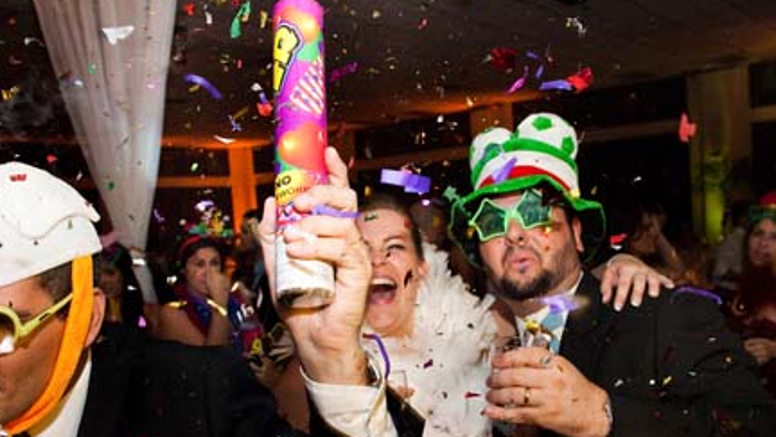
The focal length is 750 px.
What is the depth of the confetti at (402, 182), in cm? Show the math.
Edges: (380, 172), (430, 188)
Physical span ≈ 14.7 cm
Apparent span = sqrt((430 - 380)^2 + (188 - 172)^2) = 52 px
Depth = focal length * physical span / apparent span = 750 * 14.7 / 52 = 212.0 cm
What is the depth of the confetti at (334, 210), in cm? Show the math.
Edges: (311, 209), (358, 215)
Physical span ≈ 6.9 cm
Apparent span = sqrt((358 - 311)^2 + (215 - 209)^2) = 47 px
Depth = focal length * physical span / apparent span = 750 * 6.9 / 47 = 110.1 cm
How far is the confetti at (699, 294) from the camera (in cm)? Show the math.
Edges: (673, 288), (723, 304)
Physical span ≈ 12.6 cm
Apparent span = sqrt((723 - 673)^2 + (304 - 288)^2) = 52 px
Depth = focal length * physical span / apparent span = 750 * 12.6 / 52 = 181.7 cm
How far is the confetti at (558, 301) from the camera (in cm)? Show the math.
Edges: (544, 307), (576, 300)
Physical span ≈ 8.7 cm
Apparent span = sqrt((576 - 544)^2 + (307 - 300)^2) = 33 px
Depth = focal length * physical span / apparent span = 750 * 8.7 / 33 = 197.7 cm
